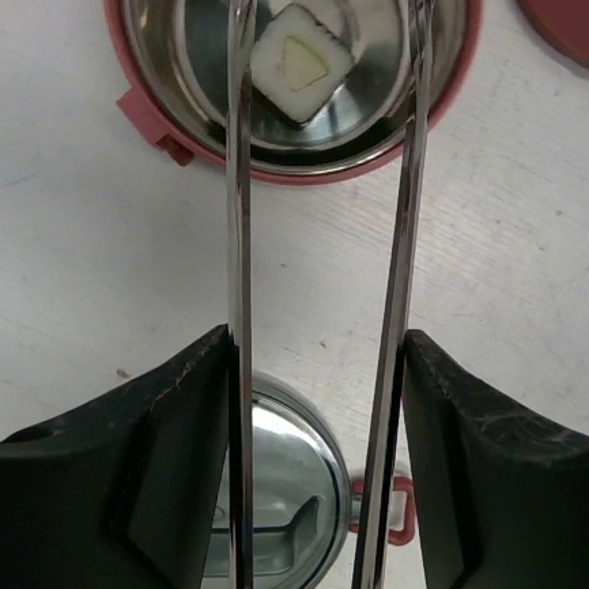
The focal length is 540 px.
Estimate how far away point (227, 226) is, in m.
0.274
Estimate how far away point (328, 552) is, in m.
0.294
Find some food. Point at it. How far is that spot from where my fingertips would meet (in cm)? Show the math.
Where the fingertips would meet: pixel (318, 340), depth: about 14.9 cm
Food: pixel (301, 63), depth: about 23.7 cm
Forward = object depth - fingertip depth = 23.7 - 14.9 = 8.8 cm
Right of the fingertips: about -1.1 cm
Down from the fingertips: about -11.3 cm
Total distance = sqrt(forward^2 + right^2 + down^2) = sqrt(8.8^2 + (-1.1)^2 + (-11.3)^2) = 14.4 cm
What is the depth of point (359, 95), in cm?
27.0
